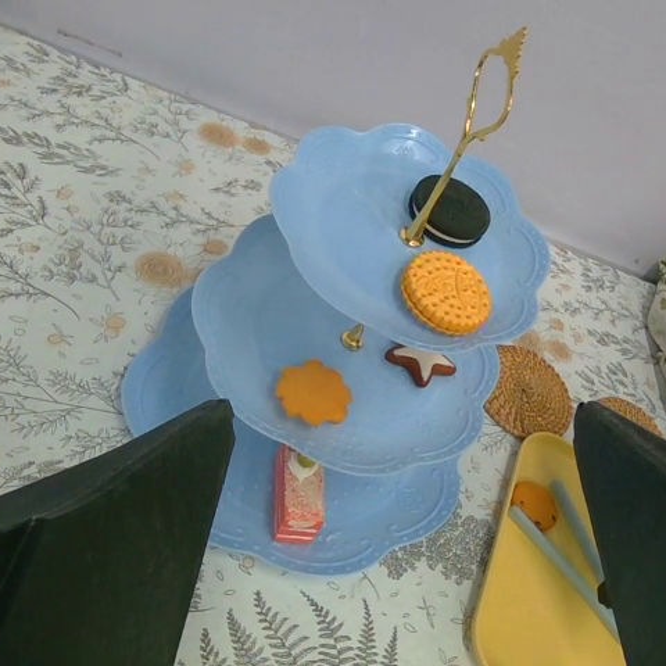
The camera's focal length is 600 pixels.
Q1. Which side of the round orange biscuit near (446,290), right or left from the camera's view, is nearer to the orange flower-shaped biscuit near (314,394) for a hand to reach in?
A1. Left.

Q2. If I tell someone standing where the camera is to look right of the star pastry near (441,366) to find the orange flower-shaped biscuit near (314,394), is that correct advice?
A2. No.

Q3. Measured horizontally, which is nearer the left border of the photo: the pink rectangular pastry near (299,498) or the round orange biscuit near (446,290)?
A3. The pink rectangular pastry.

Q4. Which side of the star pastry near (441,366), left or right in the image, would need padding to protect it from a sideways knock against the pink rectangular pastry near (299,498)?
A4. Left.

